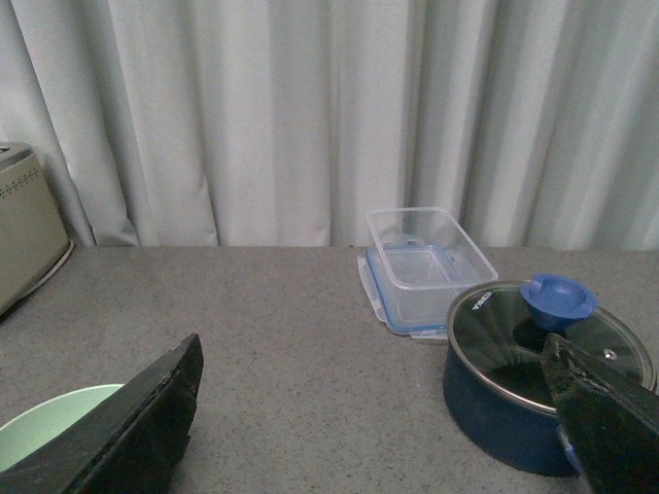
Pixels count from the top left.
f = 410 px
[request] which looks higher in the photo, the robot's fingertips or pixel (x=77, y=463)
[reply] the robot's fingertips
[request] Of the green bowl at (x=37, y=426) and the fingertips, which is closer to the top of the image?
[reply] the fingertips
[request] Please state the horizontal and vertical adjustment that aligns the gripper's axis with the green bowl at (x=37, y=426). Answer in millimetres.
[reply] 248 mm to the left, then 220 mm down
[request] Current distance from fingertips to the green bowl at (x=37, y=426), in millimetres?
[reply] 360 mm
